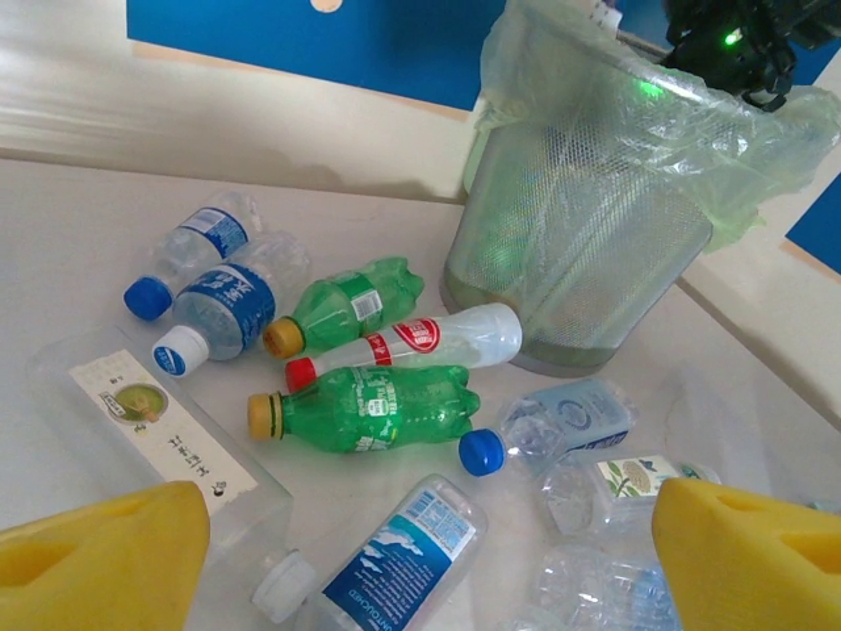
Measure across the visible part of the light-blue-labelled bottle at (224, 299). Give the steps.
Physical size ≈ 6.0 cm
Opposite edges: (201, 276), (260, 335)
Size in the image = √((260 − 201)² + (335 − 276)²) = 83 px
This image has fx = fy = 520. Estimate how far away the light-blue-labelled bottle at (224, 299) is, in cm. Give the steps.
Depth = focal length × physical size / size in the image = 520 × 6.0 / 83 = 37.6 cm
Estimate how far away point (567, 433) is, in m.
0.381
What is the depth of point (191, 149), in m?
0.608
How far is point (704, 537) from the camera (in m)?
0.078
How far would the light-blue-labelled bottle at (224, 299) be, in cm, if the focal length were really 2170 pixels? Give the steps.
Depth = focal length × physical size / size in the image = 2170 × 6.0 / 83 = 156.9 cm
